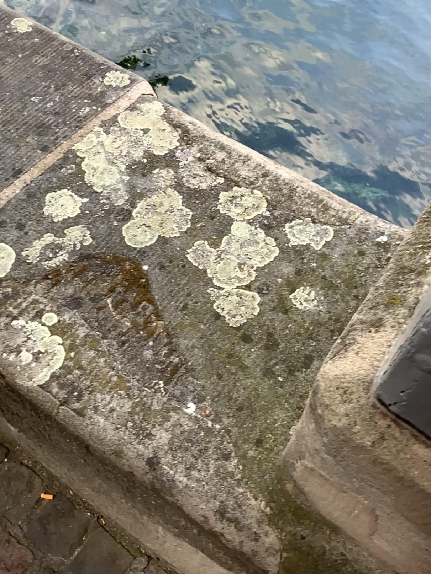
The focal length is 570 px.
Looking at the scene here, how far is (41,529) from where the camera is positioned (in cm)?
113

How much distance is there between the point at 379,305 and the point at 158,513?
0.46m

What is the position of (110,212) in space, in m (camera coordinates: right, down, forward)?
(-0.13, -0.09, 0.69)

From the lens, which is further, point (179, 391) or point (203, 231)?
point (203, 231)

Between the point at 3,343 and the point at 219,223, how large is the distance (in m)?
0.27

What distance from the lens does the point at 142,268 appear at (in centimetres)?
64

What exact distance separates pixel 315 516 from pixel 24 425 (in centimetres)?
52

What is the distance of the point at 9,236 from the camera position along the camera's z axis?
26.1 inches

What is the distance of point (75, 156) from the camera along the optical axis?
729 millimetres

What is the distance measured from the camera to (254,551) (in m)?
0.52

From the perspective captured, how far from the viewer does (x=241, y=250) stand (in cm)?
66

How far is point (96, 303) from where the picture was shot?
0.62 meters

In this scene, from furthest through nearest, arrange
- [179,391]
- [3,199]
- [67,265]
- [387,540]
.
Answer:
1. [3,199]
2. [67,265]
3. [179,391]
4. [387,540]

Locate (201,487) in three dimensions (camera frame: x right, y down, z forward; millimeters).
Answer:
(-13, 181, 525)

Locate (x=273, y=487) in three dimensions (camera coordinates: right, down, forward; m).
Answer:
(0.05, 0.18, 0.52)

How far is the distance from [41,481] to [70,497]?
69mm

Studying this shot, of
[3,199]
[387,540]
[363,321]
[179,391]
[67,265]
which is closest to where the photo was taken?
[363,321]

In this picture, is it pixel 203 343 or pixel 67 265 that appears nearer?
pixel 203 343

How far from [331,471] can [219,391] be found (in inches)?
7.4

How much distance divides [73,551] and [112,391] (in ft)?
2.29

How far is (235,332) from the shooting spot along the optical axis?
608 millimetres

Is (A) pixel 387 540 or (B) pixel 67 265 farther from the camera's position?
(B) pixel 67 265

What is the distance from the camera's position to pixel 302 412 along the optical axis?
40 cm
